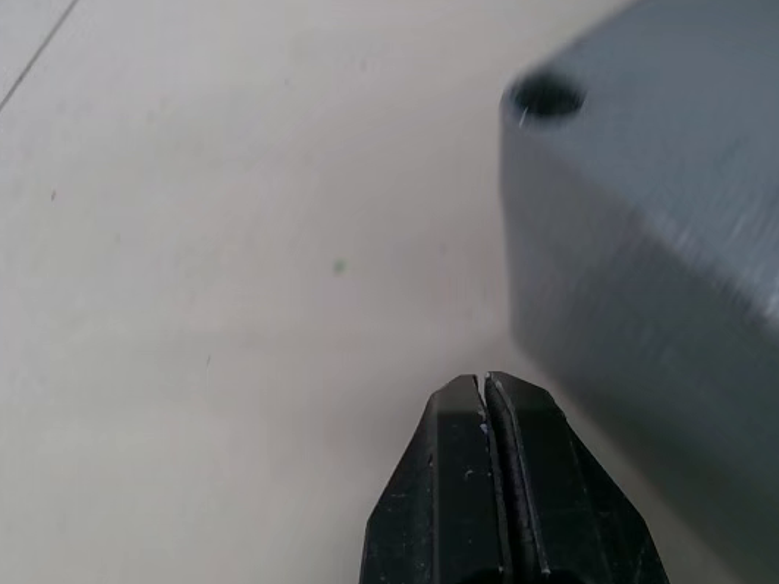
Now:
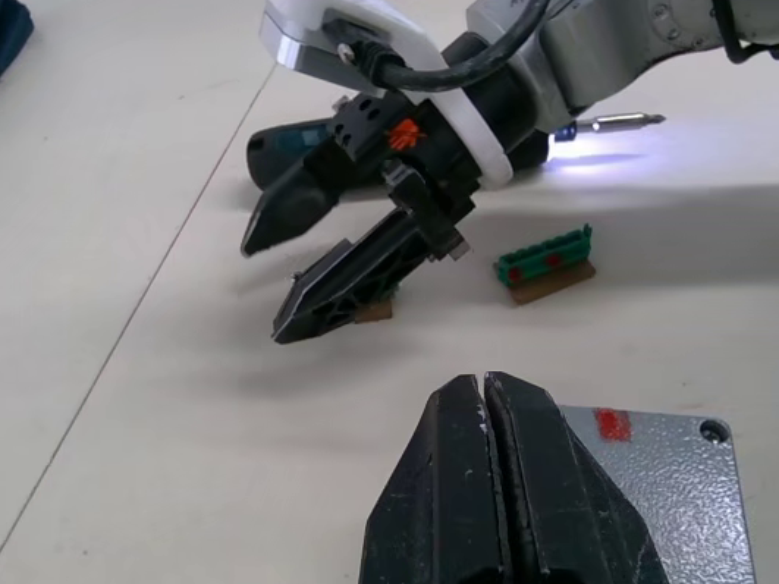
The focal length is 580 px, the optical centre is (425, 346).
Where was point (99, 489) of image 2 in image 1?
[75, 121]
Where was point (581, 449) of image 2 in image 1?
on the gripper
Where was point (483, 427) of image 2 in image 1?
on the gripper
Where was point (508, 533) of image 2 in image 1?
on the gripper
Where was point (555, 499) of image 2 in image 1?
on the gripper
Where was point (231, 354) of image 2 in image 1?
out of view
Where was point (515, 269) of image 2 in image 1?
out of view
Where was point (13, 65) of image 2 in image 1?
out of view
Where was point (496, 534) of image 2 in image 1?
on the gripper
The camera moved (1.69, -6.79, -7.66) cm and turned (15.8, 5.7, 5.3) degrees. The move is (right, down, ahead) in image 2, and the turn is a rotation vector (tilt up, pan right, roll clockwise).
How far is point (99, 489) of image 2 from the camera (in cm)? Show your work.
Same point in image 1: (75, 121)
Lens distortion: small
With the camera's turn undone = (75, 121) rotated by (-15.8, -5.7, -5.3) degrees = (3, 317)
Disparity in y = 317 − 489 = -172 px
Pixels from centre = 317 − 346 = -29 px
Depth = (focal length × move down − pixels from centre × move ahead) / disparity = (580 × (-6.79) − (-29) × (-7.66)) / (-172) = (-3938.2 − 222.14) / (-172) = -4160.34 / (-172) = 24.2 cm
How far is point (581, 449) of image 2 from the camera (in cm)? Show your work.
Same point in image 1: it moves with the camera, so can't triangulate
Depth ≈ 7.2 cm
